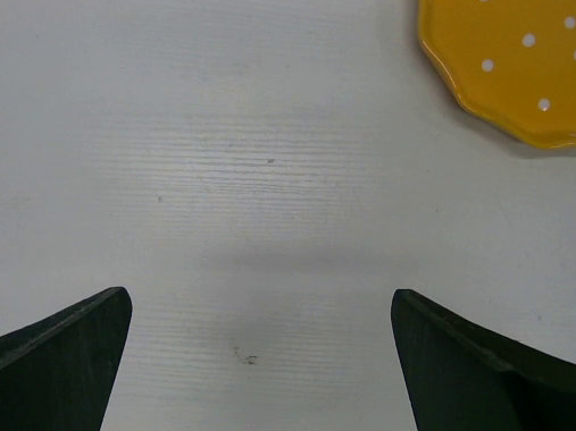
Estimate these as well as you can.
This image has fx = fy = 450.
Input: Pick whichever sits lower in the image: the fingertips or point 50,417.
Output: Point 50,417.
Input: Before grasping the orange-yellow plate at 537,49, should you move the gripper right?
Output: Yes.
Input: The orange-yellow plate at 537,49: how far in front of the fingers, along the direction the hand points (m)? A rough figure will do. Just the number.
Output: 0.19
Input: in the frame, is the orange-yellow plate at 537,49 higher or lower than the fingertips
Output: Higher.
